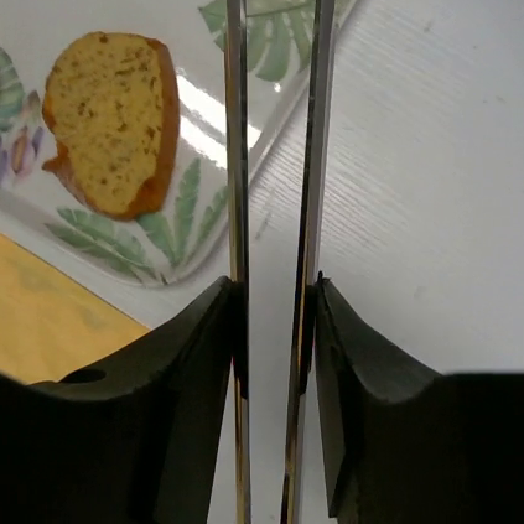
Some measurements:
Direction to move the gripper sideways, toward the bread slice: left.
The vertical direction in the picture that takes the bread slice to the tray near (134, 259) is down.
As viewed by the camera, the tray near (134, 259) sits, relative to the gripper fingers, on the left.
